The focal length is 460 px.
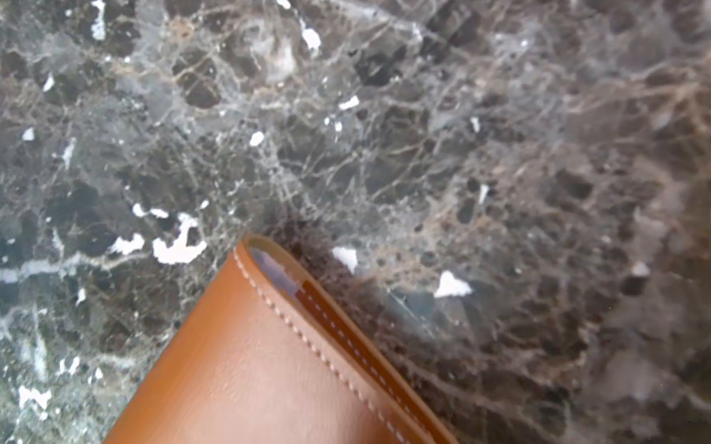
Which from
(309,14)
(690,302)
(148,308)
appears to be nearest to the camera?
(690,302)

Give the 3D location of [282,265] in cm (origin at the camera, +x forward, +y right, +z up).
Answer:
(11.6, -1.9, -1.1)

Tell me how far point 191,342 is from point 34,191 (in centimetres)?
9.9

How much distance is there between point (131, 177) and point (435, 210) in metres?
0.101

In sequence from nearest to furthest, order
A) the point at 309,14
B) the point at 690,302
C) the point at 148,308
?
the point at 690,302 → the point at 309,14 → the point at 148,308

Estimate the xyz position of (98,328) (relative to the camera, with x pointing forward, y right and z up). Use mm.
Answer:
(157, -92, -36)

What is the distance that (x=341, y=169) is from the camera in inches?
4.81

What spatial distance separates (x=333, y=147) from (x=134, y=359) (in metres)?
0.097

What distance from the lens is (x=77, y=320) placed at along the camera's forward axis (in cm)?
16.1

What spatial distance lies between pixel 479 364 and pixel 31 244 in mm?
166

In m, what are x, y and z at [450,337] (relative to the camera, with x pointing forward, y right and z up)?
(0.112, 0.023, -0.027)

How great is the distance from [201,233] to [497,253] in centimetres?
8.6

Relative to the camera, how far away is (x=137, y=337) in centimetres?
15.0

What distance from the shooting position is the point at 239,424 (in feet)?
0.370

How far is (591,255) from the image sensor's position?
0.333 feet

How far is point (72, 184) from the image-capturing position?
0.160 meters

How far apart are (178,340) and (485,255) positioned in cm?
8.3

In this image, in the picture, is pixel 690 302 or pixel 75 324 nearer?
pixel 690 302

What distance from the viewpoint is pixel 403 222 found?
0.117 meters

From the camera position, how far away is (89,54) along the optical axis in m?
0.155

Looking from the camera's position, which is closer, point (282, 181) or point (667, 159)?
point (667, 159)

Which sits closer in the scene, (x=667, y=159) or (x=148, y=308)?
(x=667, y=159)

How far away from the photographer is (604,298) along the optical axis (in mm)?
101
